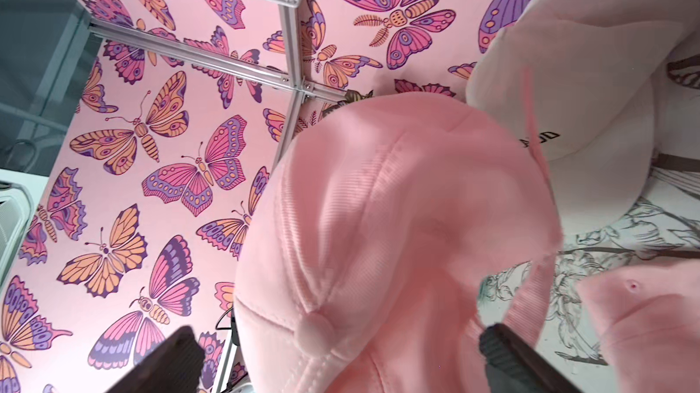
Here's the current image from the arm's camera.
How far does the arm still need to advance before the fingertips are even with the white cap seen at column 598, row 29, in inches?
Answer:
About 7.1 in.
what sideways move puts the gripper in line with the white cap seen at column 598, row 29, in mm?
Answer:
Just about 190 mm to the right.
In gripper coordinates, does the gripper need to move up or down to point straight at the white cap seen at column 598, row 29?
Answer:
Move the gripper up.
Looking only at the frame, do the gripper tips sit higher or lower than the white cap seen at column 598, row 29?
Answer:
In the frame, the gripper tips appear lower than the white cap seen at column 598, row 29.
